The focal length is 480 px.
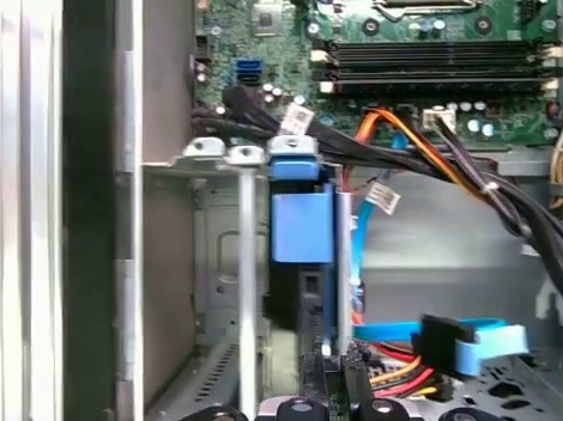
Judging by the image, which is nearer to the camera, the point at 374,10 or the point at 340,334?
the point at 340,334

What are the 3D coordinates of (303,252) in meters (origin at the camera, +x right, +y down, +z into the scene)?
(0.009, 0.016, 0.180)

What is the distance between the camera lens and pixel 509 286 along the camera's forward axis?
1.067ft

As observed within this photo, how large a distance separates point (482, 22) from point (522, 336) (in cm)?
24.2

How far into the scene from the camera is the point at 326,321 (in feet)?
0.621

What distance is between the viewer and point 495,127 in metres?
0.305

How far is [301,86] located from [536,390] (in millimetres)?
238

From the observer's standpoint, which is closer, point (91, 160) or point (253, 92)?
point (91, 160)

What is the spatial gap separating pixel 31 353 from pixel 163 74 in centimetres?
24.0

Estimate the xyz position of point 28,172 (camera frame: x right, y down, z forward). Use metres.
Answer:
(-0.188, -0.028, 0.359)

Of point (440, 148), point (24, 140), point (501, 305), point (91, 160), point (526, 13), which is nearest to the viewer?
point (91, 160)

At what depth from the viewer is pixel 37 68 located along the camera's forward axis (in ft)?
1.164

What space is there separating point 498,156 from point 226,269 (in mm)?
204

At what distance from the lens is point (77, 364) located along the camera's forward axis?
0.564 feet

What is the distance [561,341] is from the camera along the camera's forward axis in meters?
0.318

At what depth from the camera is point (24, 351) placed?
365 mm

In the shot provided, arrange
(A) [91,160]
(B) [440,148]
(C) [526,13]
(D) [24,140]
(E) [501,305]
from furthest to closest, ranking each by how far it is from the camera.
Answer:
(D) [24,140] → (E) [501,305] → (C) [526,13] → (B) [440,148] → (A) [91,160]

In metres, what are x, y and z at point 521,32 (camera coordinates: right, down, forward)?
(0.160, -0.119, 0.301)

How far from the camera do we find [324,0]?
0.310 metres

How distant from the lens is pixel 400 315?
0.333 m

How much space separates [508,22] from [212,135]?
212mm

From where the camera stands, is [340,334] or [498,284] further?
[498,284]

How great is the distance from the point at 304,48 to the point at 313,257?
0.610 ft
